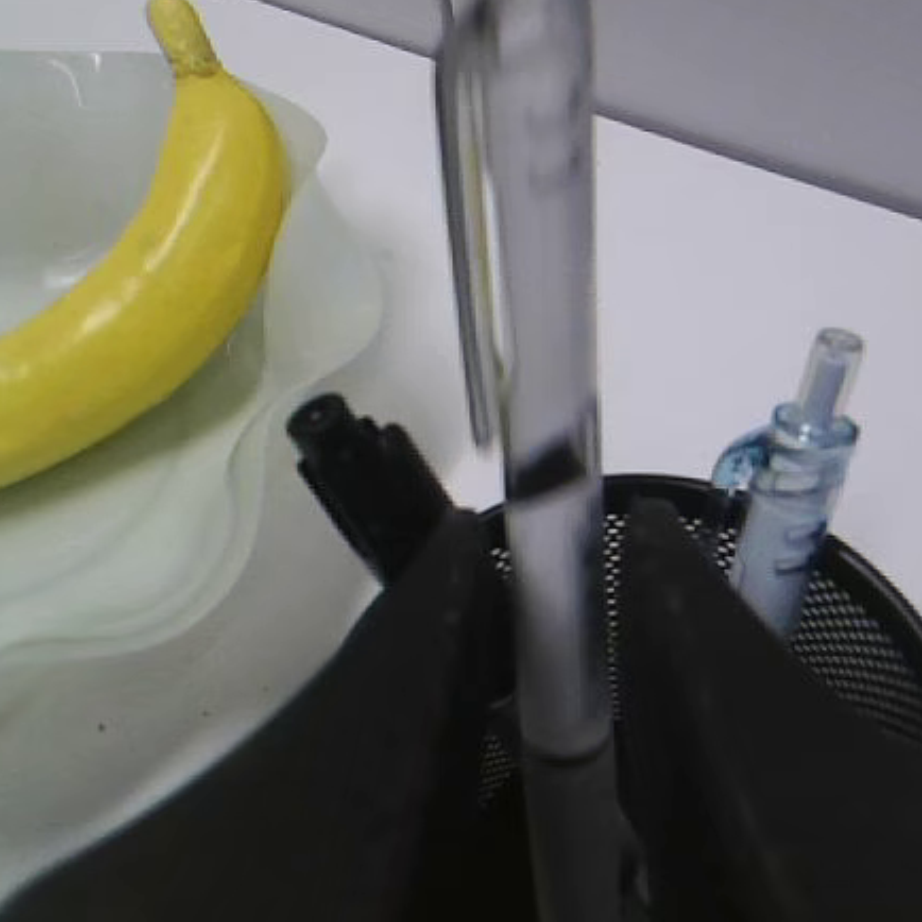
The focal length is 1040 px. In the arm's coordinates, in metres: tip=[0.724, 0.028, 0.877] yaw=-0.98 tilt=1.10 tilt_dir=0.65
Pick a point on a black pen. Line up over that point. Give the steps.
Black pen: pixel (362, 457)
Where the gripper would land: (557, 593)
Error right in the picture ~ -0.022 m
Error up in the picture ~ 0.016 m
Picture right, in the arm's axes = (cos(yaw), sin(yaw)) = (cos(-0.98), sin(-0.98)) = (0.557, -0.830)
Picture up, in the arm's axes = (-sin(yaw), cos(yaw)) = (0.830, 0.557)
Move = error right * picture right + error up * picture up = -0.022 * (0.557, -0.830) + 0.016 * (0.830, 0.557) = (0.001, 0.027) m
Target = tip + move = (0.724, 0.028) + (0.001, 0.027) = (0.725, 0.055) m
Distance to move = sqrt(0.001**2 + 0.027**2) = 0.027 m
Lined up to begin with (within 0.02 m)? 0.027 >= 0.02, so no
